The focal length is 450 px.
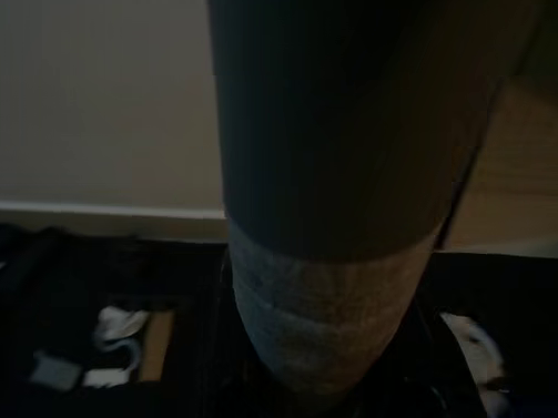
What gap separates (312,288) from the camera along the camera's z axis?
0.181 feet

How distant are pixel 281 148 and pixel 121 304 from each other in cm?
88.7

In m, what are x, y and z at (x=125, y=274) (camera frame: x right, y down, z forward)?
(-0.305, 0.130, 0.898)

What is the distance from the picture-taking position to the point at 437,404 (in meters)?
0.06

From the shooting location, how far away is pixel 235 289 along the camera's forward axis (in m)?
0.07

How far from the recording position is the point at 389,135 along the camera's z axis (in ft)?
0.16

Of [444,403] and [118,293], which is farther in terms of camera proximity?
[118,293]

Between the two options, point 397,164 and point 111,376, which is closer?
point 397,164

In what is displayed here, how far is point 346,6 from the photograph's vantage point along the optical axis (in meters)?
0.04

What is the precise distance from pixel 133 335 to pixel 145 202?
0.25m

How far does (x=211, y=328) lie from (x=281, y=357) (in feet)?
0.04

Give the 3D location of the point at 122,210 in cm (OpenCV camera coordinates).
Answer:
(-31.5, 0.3, 90.6)

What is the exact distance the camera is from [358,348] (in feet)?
0.20

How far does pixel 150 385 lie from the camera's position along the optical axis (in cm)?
79.5

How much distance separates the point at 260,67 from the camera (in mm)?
47

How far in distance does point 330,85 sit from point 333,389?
0.04m

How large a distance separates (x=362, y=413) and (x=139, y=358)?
2.684ft

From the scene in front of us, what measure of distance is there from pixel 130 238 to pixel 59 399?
317 millimetres

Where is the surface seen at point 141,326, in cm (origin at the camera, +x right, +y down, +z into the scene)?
(-25.7, 22.0, 84.5)

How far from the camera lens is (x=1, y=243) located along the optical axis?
0.95 m

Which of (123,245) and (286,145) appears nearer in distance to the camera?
(286,145)
